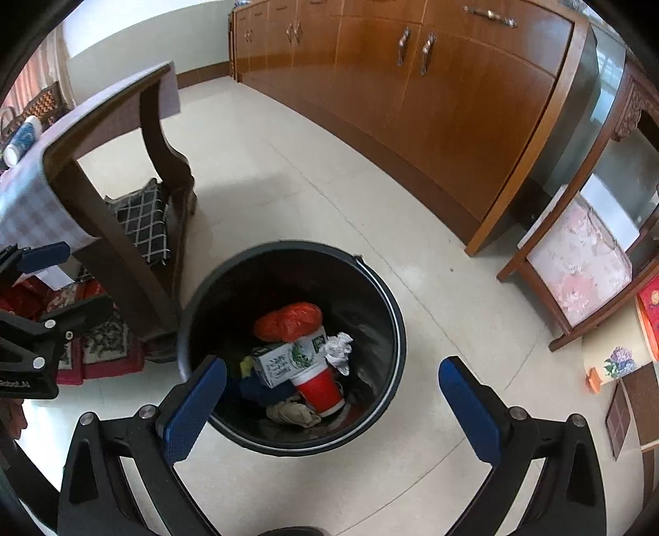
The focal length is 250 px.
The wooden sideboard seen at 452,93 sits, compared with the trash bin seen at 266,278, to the right in the photo.
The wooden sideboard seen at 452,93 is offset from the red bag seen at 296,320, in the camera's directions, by 349 mm right, 525 mm up and 81 mm forward.
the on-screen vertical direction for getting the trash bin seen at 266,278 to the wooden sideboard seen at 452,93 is up
